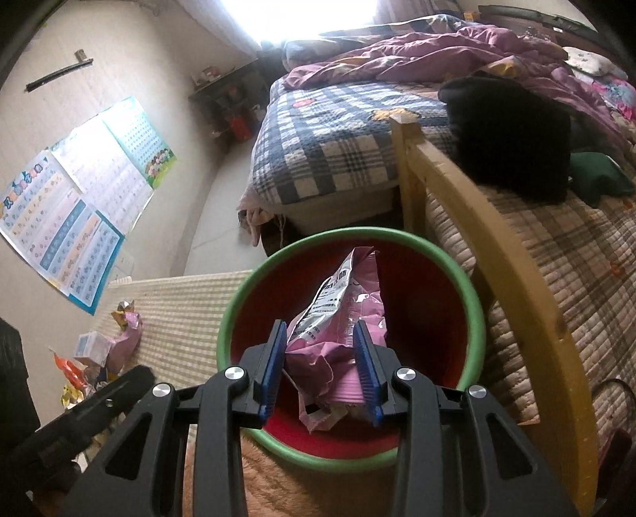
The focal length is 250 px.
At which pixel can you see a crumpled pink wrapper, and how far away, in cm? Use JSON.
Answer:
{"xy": [342, 318], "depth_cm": 14.3}

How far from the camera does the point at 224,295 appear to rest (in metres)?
0.317

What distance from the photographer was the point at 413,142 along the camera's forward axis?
0.824 ft

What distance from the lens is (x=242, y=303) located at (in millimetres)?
257

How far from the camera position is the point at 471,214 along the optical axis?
172 millimetres

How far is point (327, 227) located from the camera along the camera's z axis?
479 mm

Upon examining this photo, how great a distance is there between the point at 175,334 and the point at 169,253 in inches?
39.33

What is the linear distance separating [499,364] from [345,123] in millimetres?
453

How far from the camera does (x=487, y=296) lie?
0.647 ft

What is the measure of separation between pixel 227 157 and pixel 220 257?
52.84 inches

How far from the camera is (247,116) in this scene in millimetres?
1969

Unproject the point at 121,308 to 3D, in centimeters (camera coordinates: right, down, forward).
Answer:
(-38.3, 7.7, 35.7)

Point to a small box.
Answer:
(95, 354)

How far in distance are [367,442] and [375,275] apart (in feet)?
0.448

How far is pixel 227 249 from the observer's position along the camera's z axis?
1.142m

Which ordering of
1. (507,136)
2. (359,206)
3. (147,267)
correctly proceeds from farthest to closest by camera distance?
1. (147,267)
2. (359,206)
3. (507,136)

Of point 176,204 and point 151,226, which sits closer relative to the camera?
point 151,226

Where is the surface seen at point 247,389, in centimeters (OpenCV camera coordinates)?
(-2.4, 4.1, 7.3)

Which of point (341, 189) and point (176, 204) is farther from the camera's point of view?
point (176, 204)
